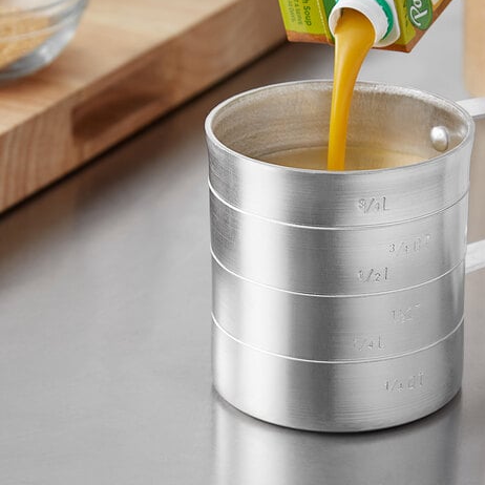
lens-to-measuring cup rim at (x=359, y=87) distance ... 0.831 meters.
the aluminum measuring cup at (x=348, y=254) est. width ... 0.102 meters.
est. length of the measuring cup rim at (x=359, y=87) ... 0.109 meters.
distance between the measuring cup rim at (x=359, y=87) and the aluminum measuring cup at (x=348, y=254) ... 0.097 meters.
